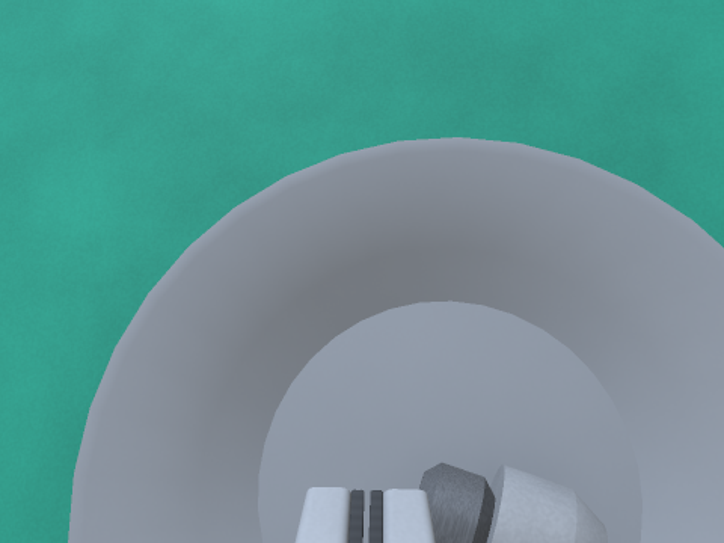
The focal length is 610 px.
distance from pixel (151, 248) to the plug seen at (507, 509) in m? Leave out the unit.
0.103

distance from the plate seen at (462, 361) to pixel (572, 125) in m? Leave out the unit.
0.065

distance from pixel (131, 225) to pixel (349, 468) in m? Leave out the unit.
0.081

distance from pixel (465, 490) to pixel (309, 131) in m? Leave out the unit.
0.094

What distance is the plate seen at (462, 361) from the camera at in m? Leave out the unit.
0.133

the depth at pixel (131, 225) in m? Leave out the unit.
0.154

